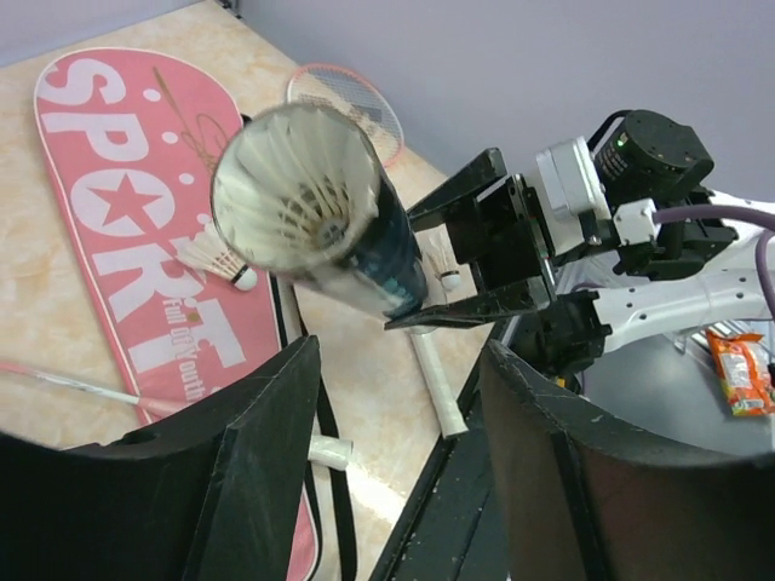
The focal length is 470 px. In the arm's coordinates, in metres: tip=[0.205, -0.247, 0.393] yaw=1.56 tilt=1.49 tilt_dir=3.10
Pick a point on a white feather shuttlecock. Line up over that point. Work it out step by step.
White feather shuttlecock: pixel (297, 174)
Where the gripper would land: (249, 528)
Error right in the image ≈ -0.039 m (measured parallel to the ground, though from here the point appears right of the landing spot)
Error up in the image ≈ 0.076 m
Image right, in the arm's axes = (cos(yaw), sin(yaw)) = (cos(1.56), sin(1.56)) = (0.011, 1.000)
Image up, in the arm's axes = (-sin(yaw), cos(yaw)) = (-1.000, 0.011)
Move = error right · image right + error up · image up = -0.039 · (0.011, 1.000) + 0.076 · (-1.000, 0.011) = (-0.076, -0.038) m
Target = tip + move = (0.205, -0.247) + (-0.076, -0.038) = (0.129, -0.285) m
Length of the move = √((-0.076)² + (-0.038)²) = 0.085 m
Already lined up (within 0.02 m)? 0.085 ≥ 0.02, so no
